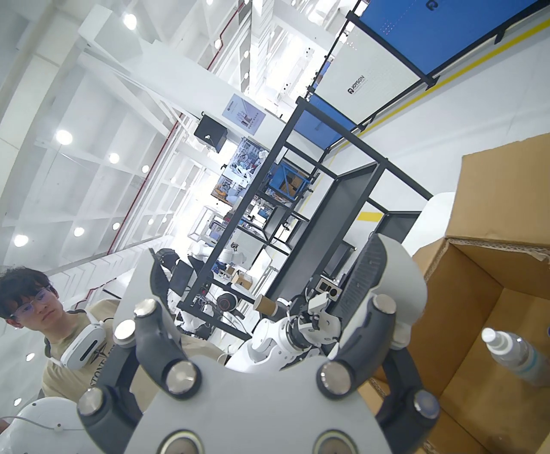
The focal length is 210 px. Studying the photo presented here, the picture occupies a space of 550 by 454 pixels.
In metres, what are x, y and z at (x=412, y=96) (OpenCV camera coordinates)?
(1.685, -1.579, 2.260)

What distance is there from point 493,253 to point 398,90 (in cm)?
285.5

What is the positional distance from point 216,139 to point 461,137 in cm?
334.7

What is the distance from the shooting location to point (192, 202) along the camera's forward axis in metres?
5.428

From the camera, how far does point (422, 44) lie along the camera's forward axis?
1663 millimetres

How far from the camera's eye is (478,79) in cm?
139.5

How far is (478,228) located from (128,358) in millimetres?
359

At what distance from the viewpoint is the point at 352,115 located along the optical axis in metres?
2.870

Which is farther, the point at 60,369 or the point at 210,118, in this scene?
the point at 210,118

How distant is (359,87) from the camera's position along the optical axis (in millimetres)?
2426

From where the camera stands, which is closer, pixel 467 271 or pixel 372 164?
pixel 467 271

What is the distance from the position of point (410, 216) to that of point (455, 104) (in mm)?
1469

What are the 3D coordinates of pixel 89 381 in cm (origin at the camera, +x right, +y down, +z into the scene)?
(-60.5, 50.3, 66.9)

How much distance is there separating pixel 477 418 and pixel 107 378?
0.446 metres

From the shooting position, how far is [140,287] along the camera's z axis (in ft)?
0.291

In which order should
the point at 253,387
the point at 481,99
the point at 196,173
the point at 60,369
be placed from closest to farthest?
the point at 253,387 < the point at 60,369 < the point at 481,99 < the point at 196,173

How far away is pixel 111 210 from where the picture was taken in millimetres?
4368

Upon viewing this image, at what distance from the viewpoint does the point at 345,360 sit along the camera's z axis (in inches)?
2.41

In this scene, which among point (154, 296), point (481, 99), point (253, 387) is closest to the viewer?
point (253, 387)

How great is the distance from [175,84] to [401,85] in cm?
340.8

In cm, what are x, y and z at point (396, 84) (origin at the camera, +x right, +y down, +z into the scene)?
(143.8, -164.4, 217.0)

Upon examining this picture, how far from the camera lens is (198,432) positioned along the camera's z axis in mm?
48
